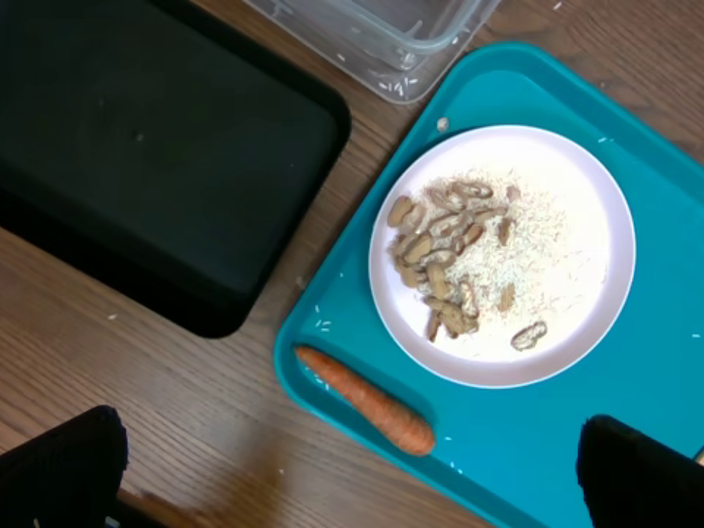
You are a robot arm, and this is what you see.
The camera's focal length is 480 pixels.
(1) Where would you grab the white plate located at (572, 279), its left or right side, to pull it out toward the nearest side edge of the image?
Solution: Right
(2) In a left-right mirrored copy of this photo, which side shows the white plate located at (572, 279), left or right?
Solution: Left
